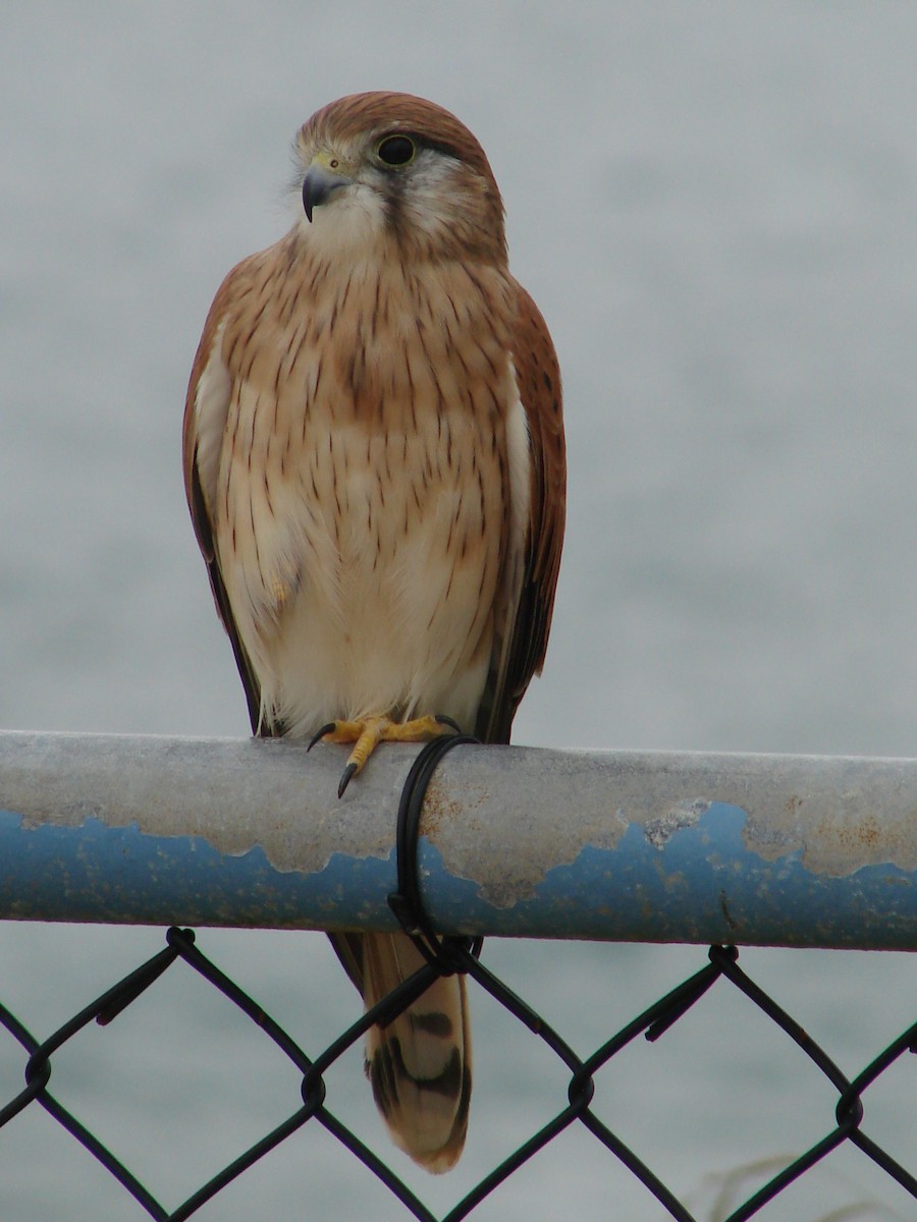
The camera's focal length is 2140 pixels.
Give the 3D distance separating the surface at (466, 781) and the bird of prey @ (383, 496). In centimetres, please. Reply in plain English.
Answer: Just about 21.1 centimeters.
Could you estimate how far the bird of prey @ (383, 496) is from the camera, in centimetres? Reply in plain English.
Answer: Somewhere near 54.9 centimeters.
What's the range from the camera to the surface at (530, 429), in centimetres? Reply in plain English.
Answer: 56.4 centimeters.
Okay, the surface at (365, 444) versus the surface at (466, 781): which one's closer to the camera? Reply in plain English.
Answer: The nearer one is the surface at (466, 781).
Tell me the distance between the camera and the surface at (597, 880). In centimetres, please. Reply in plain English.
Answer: 33.7 centimeters.
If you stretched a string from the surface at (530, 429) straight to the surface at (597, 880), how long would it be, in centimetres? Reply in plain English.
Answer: They're about 24.4 centimeters apart.
